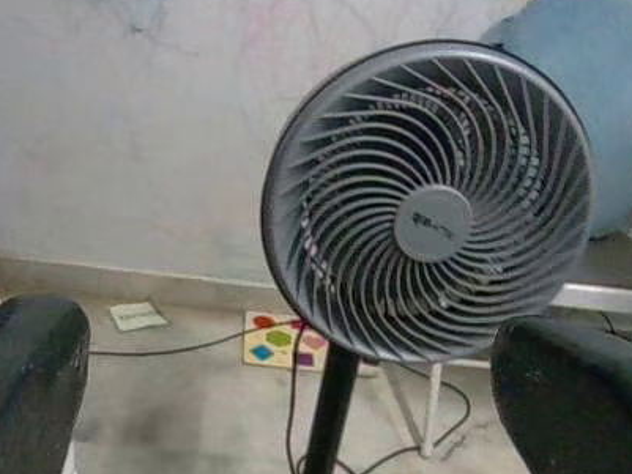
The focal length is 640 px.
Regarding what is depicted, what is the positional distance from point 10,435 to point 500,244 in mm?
508

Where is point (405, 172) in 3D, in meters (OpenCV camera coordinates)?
(0.068, -0.048, 0.511)

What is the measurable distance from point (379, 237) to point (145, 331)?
96.0 cm

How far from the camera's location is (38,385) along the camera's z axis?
0.072 metres

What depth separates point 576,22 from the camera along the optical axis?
1.230 metres

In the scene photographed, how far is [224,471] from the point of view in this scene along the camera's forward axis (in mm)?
1065

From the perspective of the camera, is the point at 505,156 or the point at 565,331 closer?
the point at 565,331

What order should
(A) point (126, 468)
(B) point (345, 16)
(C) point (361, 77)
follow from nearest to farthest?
1. (C) point (361, 77)
2. (A) point (126, 468)
3. (B) point (345, 16)

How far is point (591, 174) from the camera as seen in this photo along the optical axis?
527 millimetres

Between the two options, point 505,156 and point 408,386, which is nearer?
point 505,156

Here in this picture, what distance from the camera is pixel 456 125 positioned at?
0.507 m

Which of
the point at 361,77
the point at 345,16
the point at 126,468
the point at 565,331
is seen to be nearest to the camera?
the point at 565,331

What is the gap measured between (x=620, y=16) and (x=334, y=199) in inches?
38.20

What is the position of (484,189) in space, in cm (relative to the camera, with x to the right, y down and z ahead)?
(13.1, -3.6, 52.4)

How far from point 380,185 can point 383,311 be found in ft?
0.355

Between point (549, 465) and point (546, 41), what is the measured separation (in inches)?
49.40

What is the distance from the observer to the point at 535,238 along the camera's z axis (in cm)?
53.9

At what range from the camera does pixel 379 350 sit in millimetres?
548

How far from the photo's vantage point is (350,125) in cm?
49.4

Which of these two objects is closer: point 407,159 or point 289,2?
point 407,159

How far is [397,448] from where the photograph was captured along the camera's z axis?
3.917ft

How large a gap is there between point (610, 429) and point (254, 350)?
132.8 centimetres

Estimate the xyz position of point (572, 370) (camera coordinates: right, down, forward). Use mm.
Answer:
(32, 17, 84)
